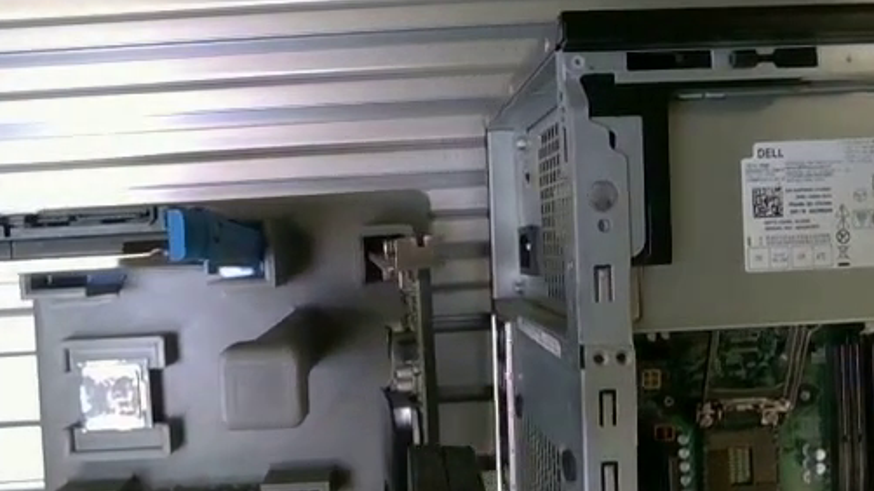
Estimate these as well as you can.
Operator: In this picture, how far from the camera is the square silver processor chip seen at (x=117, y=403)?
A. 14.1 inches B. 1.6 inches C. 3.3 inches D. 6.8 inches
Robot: A
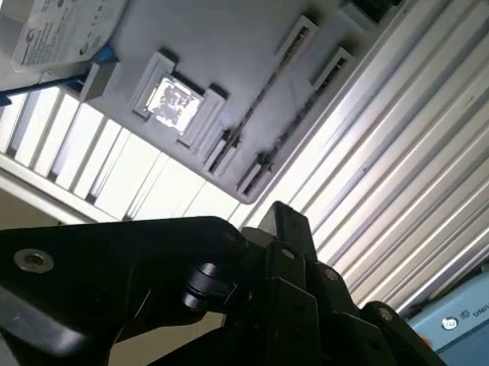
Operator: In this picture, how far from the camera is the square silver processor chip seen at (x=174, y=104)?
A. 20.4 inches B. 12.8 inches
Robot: B
